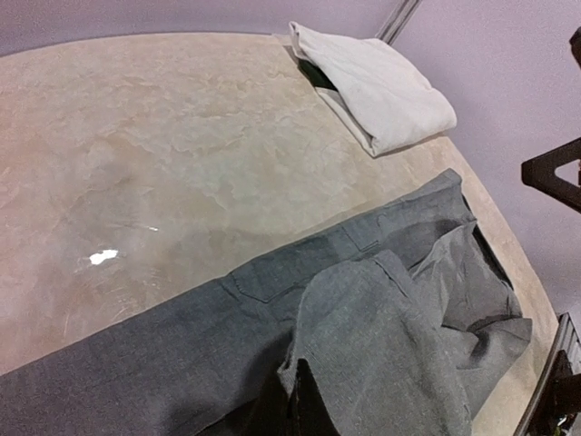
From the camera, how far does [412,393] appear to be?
19.1 cm

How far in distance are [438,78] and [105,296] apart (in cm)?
68.6

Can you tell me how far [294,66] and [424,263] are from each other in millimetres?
340

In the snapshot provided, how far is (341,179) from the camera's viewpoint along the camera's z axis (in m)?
0.342

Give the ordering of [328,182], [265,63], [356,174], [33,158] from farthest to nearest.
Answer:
[265,63]
[356,174]
[328,182]
[33,158]

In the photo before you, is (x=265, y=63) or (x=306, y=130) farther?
(x=265, y=63)

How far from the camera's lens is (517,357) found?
0.866 feet

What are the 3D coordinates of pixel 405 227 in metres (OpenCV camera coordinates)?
(0.121, 0.015, 0.305)

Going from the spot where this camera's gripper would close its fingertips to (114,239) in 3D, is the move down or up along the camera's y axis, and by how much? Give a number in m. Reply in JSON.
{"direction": "up", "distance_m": 0.032}

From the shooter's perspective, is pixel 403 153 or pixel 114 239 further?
pixel 403 153

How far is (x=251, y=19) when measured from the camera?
448mm

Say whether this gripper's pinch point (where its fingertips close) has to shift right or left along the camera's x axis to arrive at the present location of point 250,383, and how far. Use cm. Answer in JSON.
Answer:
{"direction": "left", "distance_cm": 2.7}

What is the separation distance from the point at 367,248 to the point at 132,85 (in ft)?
0.999

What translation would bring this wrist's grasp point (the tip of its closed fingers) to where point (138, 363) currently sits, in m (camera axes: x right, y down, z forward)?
(-0.099, 0.046, 0.077)

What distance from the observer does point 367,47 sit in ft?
1.661

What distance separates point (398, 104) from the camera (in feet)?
1.390

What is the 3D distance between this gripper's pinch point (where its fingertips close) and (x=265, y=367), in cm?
12.3

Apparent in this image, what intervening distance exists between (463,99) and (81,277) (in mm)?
676

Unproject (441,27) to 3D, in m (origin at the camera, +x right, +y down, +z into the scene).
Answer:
(0.325, -0.392, 0.519)

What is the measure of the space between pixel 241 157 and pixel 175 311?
0.164 metres

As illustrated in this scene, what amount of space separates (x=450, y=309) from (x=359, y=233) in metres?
0.137

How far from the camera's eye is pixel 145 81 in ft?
1.012

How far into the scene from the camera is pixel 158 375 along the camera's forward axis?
17.1 cm

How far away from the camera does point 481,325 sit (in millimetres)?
300

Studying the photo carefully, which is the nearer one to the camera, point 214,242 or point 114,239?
point 114,239

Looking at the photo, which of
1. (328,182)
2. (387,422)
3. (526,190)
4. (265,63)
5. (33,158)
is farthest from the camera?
(526,190)

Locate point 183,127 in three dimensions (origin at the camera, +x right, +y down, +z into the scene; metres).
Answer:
(-0.106, -0.087, 0.295)
